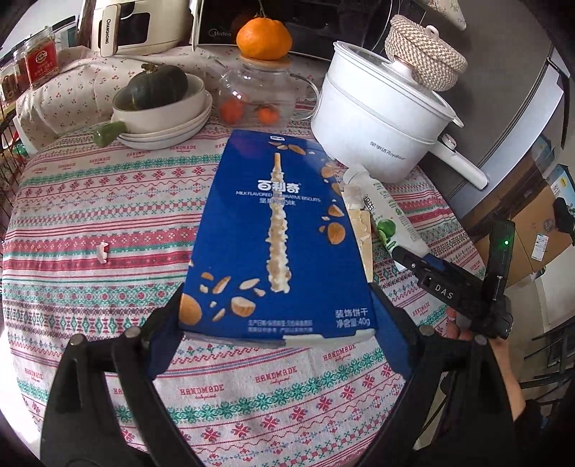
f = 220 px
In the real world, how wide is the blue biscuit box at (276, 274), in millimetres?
Probably around 88 millimeters.
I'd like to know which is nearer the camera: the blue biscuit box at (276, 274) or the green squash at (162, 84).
That's the blue biscuit box.
